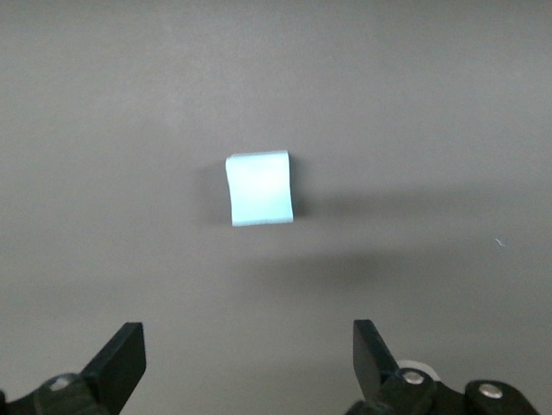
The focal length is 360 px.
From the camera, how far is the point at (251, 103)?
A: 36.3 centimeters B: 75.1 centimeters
A: 36.3 centimeters
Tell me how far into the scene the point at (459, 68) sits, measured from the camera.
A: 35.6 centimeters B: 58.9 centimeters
A: 35.6 centimeters
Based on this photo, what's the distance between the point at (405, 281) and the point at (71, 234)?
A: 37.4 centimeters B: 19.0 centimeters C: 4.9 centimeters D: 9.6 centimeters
A: 37.4 centimeters
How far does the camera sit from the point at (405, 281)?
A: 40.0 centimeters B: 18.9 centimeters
A: 40.0 centimeters
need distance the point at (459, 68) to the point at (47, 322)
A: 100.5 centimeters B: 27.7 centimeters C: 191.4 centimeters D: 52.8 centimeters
D: 52.8 centimeters
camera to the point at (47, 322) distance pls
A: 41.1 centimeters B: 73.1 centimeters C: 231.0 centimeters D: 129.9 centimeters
A: 41.1 centimeters
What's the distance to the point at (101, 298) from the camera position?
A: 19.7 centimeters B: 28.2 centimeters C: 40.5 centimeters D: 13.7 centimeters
C: 40.5 centimeters
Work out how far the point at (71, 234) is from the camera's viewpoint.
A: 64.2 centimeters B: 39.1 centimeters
B: 39.1 centimeters
